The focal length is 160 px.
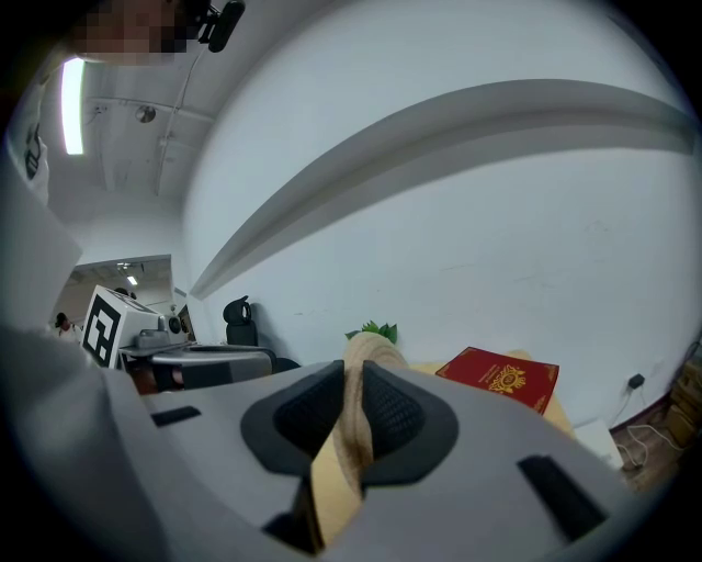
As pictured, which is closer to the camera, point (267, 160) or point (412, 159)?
point (412, 159)

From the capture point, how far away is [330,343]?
74.9cm

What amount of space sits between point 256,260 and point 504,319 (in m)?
1.257

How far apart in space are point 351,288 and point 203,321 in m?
2.848

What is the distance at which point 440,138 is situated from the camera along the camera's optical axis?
16.14 inches

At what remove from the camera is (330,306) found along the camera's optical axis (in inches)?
28.21

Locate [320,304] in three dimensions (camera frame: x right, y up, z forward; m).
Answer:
(-0.152, -0.113, 0.742)

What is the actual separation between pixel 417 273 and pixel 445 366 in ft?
0.973

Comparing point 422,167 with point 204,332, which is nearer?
point 422,167

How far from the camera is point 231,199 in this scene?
2.507ft

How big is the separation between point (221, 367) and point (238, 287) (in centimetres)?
133.5

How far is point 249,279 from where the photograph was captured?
104.2cm

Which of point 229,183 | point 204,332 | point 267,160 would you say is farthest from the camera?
point 204,332

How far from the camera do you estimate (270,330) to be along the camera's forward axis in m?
0.998

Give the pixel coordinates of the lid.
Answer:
(369, 351)

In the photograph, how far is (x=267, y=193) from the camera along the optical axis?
59.1 centimetres

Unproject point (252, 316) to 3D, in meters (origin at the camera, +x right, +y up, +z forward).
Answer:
(-0.744, -0.270, 1.094)

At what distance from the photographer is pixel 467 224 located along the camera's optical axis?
428 millimetres
